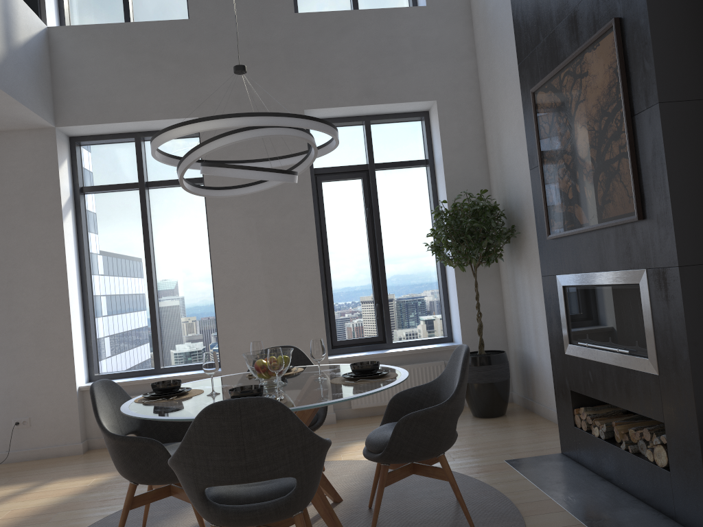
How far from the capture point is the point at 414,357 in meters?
5.98

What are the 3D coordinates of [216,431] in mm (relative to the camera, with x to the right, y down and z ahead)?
(-493, 616, 2223)

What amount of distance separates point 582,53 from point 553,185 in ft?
2.71

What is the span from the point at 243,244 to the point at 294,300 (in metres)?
0.72

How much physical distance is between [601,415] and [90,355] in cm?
459

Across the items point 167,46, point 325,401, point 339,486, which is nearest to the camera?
point 325,401

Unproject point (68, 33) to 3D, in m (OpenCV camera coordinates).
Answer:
(-2.63, -2.15, 5.67)

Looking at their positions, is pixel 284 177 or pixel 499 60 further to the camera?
pixel 499 60

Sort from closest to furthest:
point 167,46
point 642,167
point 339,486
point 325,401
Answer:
point 325,401 < point 642,167 < point 339,486 < point 167,46

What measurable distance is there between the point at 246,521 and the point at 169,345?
13.2 feet

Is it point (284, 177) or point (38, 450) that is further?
point (38, 450)

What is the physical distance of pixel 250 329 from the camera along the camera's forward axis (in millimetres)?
5694

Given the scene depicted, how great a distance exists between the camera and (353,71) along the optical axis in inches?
233

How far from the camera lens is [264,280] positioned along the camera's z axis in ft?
18.8

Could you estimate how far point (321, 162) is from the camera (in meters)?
6.30

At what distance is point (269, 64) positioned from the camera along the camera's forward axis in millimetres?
5836

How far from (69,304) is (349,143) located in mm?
3118

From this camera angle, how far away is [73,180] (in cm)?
594

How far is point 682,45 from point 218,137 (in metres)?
2.17

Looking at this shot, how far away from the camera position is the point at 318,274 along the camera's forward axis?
5780 mm

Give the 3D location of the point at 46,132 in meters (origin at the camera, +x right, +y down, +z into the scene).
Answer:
(-2.81, -1.21, 5.61)

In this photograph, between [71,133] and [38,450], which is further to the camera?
[71,133]

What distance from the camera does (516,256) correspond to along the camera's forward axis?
5.47 metres
